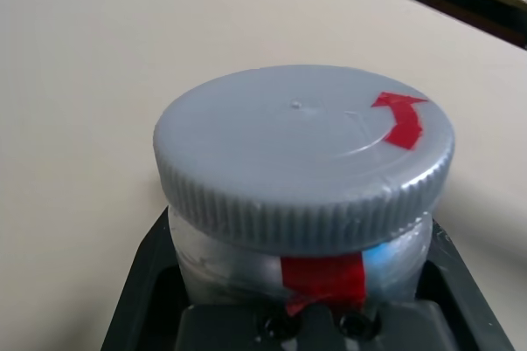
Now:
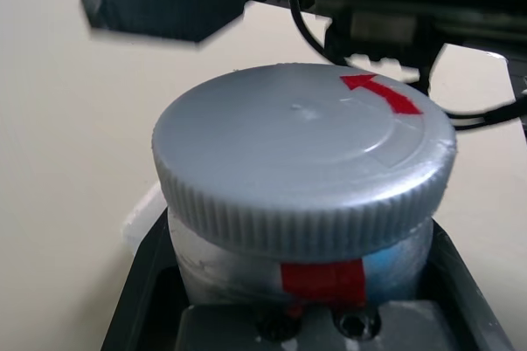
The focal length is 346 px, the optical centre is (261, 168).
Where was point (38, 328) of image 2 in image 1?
[131, 208]
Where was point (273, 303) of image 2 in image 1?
on the gripper
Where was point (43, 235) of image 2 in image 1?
[139, 136]
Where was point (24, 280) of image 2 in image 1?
[121, 167]
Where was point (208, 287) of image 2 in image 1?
on the gripper
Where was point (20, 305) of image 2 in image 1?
[117, 185]
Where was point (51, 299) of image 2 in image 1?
[142, 188]
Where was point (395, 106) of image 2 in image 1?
on the gripper
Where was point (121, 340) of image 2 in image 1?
on the gripper
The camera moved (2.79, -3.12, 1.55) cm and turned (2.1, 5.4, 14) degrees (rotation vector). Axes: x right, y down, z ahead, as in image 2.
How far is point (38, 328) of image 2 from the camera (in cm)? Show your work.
Match in image 1: (131, 208)
Lens distortion: small
With the camera's turn undone = (131, 208) rotated by (-2.1, -5.4, -14) degrees = (108, 258)
Disparity in x = 108 - 38 = 70 px
Pixels from centre = 108 - 261 = -153 px
Depth = (focal length · move right - pixels from centre · move ahead) / disparity = (346 · 2.79 - (-153) · 1.55) / 70 = (965.34 - (-237.15)) / 70 = 1202.49 / 70 = 17.2 cm
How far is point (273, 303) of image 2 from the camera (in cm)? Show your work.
Match in image 1: it moves with the camera, so can't triangulate
Depth ≈ 6.3 cm
